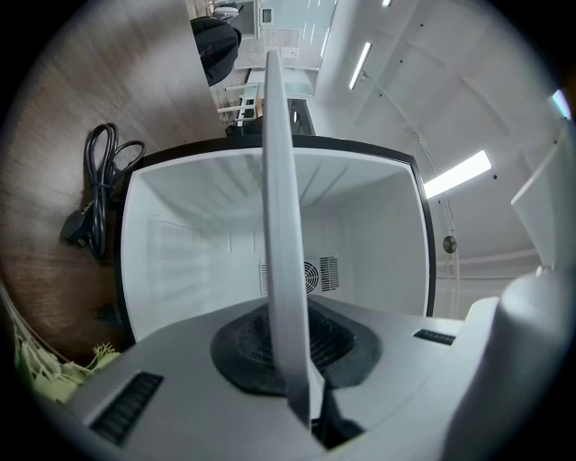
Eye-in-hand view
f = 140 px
Could you tell me how far apart point <394, 191> and point <195, 253> really are? -> about 16in
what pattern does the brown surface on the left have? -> wood grain
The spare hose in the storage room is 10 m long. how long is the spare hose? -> 10 m
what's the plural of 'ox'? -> oxen
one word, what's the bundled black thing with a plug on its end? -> Cable
which one is more distant point <172, 203> or point <237, 262> -> point <237, 262>
How far is the point at <274, 181> from me, looking through this camera? -> about 3in
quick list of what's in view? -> An open white box with a dark rim, a coiled black cable, some pale green stringy stuff, ceiling lights and parts of the gripper.
